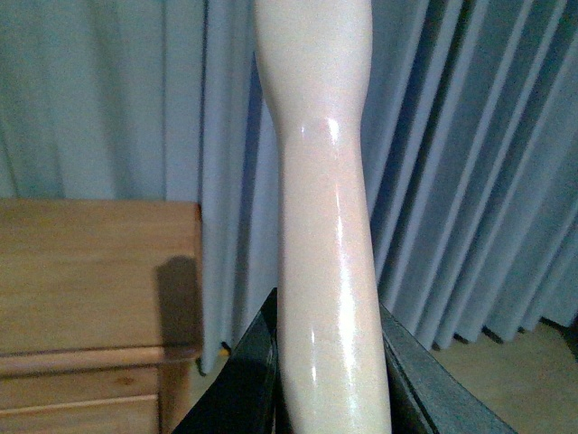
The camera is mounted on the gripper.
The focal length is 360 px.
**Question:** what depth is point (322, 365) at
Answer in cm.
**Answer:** 7.0 cm

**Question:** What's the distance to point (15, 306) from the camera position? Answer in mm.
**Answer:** 473 mm

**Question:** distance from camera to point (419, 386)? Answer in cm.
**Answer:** 6.4 cm

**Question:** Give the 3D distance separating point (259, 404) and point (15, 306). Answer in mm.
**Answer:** 552 mm

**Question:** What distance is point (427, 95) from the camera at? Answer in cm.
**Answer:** 71.7 cm

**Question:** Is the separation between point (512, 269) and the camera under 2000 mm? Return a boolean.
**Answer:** True

